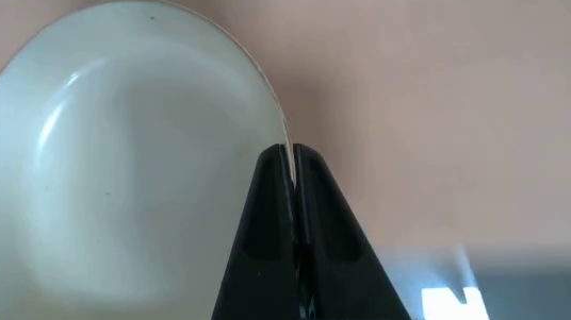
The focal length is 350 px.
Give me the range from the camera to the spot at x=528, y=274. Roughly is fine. It's 0.18 m away.
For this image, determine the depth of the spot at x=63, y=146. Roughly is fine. Maybe 0.17 m.
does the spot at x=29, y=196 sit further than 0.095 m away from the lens Yes
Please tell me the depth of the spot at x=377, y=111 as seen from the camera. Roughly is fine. It's about 0.19 m away.
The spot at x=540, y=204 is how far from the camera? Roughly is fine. The spot at x=540, y=204 sits about 0.18 m away.
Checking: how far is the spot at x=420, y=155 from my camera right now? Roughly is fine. The spot at x=420, y=155 sits about 0.19 m away.
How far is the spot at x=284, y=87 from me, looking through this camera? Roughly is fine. 0.20 m.
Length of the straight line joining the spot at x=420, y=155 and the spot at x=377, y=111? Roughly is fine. It's about 0.03 m.
